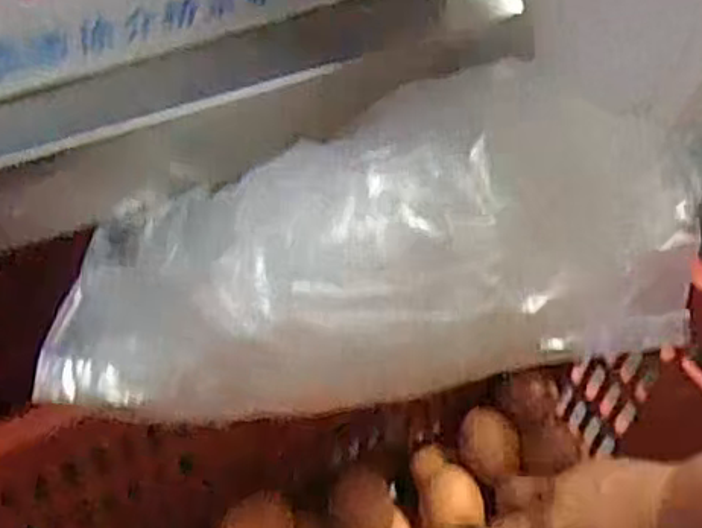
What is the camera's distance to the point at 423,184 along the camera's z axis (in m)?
0.348

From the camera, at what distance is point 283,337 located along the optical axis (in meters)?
0.354

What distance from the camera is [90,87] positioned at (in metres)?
0.372

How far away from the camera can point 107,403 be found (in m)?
0.362

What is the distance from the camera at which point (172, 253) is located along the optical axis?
38.5 centimetres

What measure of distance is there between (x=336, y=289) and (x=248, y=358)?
4.7cm

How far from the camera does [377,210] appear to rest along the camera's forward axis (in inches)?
13.68

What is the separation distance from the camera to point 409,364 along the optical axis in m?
0.379

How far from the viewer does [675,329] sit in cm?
41.9

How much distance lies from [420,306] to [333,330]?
3.6 centimetres

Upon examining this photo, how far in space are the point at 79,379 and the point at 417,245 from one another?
0.479ft

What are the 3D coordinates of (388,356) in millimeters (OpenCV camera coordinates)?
(15, 38, 374)

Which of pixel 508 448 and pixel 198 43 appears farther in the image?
pixel 508 448

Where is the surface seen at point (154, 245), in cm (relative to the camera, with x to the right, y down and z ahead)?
(-8.6, -0.8, 38.6)

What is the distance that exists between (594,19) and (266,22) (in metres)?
0.142

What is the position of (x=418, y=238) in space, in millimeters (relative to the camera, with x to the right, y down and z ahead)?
(26, -10, 347)

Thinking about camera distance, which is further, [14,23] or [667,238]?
[667,238]

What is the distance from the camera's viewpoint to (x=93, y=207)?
398mm

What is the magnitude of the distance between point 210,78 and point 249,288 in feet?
0.360

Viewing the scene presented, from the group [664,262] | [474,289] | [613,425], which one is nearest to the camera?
[474,289]

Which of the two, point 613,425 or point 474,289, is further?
point 613,425

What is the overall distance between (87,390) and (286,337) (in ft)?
0.275

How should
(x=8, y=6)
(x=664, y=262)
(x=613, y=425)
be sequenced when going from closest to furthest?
(x=8, y=6) < (x=664, y=262) < (x=613, y=425)
